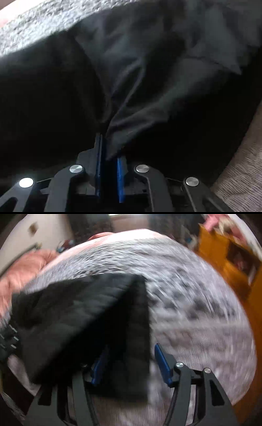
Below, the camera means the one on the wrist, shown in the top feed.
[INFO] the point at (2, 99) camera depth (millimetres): 123
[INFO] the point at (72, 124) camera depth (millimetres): 137
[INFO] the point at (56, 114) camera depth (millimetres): 135
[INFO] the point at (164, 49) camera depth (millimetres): 148
